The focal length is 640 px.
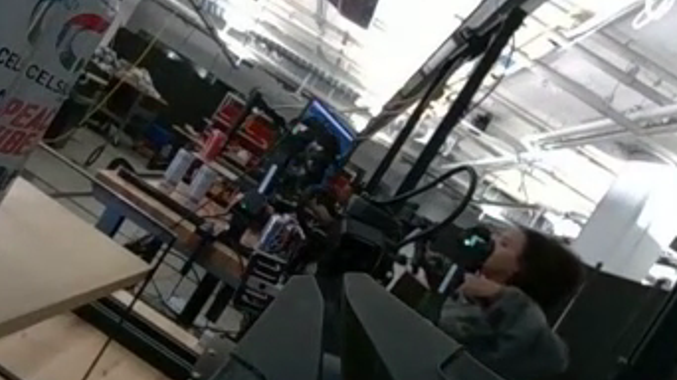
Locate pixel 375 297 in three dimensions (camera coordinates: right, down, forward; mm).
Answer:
(5, 16, 95)

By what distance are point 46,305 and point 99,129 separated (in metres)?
5.321

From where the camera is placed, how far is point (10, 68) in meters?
0.271

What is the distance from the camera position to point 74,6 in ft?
0.993

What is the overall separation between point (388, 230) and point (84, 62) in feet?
1.303

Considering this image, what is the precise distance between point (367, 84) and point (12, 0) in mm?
5132

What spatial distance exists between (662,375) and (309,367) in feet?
2.582

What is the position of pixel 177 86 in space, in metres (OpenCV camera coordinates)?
(-1.349, -0.863, 5.230)

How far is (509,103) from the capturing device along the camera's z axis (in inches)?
206.67

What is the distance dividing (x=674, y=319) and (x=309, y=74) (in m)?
4.732

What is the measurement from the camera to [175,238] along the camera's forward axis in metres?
1.754

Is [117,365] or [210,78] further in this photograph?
[210,78]

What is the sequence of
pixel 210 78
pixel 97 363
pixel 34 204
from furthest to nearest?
1. pixel 210 78
2. pixel 97 363
3. pixel 34 204

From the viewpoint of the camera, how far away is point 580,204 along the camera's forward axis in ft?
17.469

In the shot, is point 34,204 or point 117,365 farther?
point 117,365

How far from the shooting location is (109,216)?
5.897ft

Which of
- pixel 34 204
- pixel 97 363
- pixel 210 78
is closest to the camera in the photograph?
pixel 34 204

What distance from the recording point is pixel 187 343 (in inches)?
32.42

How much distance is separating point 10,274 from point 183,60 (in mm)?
5119

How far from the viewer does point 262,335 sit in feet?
0.262

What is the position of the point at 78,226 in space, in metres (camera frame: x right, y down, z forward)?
(-0.210, 0.029, 0.495)

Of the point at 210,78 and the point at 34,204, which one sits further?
the point at 210,78

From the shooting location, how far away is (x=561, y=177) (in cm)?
530.8
